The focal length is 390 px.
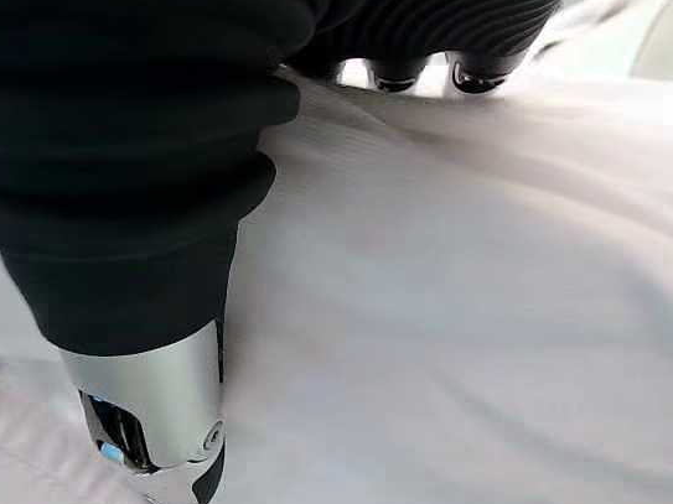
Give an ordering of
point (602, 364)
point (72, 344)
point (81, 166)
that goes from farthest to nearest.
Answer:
1. point (602, 364)
2. point (72, 344)
3. point (81, 166)

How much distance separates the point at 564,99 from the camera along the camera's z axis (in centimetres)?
11.8

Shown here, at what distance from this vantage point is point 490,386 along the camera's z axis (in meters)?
0.11

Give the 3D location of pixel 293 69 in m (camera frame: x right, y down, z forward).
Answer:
(-0.010, -0.043, 0.096)

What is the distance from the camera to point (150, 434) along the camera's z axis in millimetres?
94

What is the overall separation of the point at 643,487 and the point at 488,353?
5.4 centimetres

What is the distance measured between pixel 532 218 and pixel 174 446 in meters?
0.11

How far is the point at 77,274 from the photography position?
0.07m

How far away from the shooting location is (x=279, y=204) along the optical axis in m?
0.10

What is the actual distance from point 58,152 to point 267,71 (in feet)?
0.11

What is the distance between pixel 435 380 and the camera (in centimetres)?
10.8

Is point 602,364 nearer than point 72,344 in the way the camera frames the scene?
No

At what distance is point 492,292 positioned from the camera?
4.10 inches

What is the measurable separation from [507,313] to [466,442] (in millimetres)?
39

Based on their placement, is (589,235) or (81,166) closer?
(81,166)

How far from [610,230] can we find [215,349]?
0.11m

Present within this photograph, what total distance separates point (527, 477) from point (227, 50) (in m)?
0.12

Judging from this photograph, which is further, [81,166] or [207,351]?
[207,351]

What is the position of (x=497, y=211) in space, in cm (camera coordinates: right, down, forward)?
(4.3, -1.0, 10.4)

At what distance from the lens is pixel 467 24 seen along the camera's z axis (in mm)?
79

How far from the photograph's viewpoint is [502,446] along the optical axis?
10.6 centimetres

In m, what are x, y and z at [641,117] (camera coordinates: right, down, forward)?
(0.088, -0.039, 0.117)

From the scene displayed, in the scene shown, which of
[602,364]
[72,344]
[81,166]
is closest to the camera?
[81,166]
